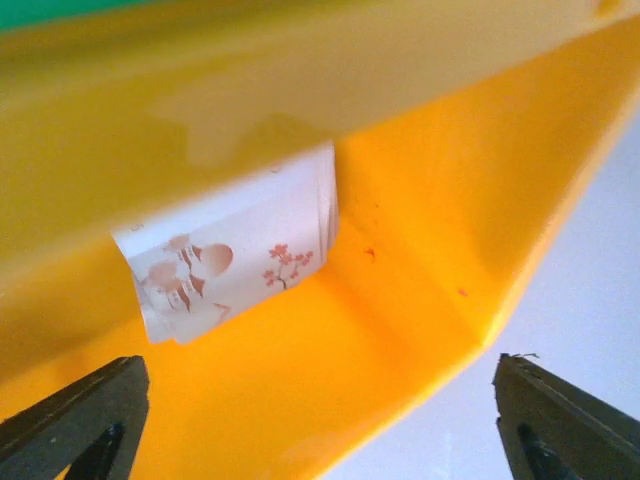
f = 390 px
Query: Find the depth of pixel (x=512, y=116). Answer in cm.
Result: 8.0 cm
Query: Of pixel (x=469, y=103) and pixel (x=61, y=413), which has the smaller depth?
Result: pixel (x=61, y=413)
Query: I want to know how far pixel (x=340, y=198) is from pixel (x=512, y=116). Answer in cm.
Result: 6.8 cm
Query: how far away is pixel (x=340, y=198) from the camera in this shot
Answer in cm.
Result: 13.9 cm
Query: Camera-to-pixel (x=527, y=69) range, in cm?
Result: 7.4 cm
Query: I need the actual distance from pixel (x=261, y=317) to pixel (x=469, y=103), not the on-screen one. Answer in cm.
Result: 9.0 cm
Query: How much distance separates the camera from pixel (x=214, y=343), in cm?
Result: 12.6 cm
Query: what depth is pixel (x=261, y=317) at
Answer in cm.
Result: 13.2 cm
